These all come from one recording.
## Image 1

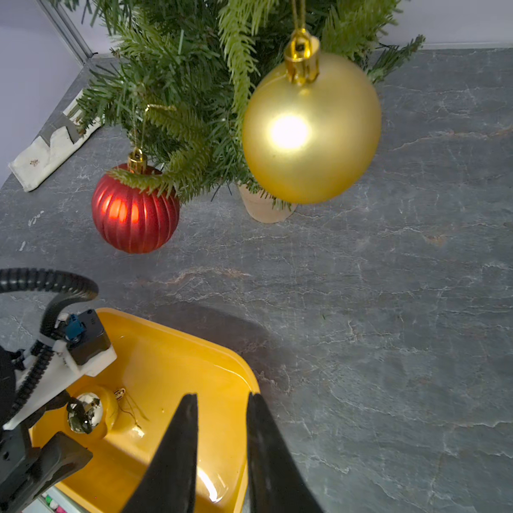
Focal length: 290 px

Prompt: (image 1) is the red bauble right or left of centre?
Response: Left

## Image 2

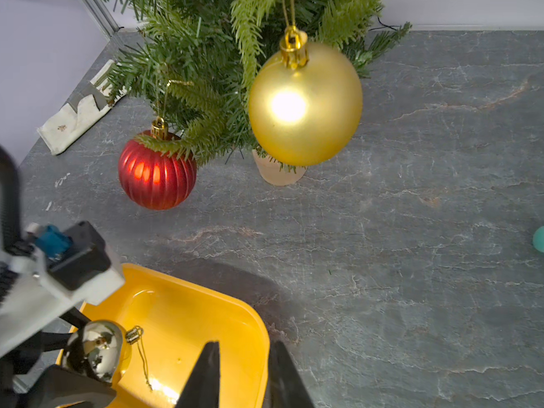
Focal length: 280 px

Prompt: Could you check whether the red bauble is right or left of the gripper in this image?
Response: Left

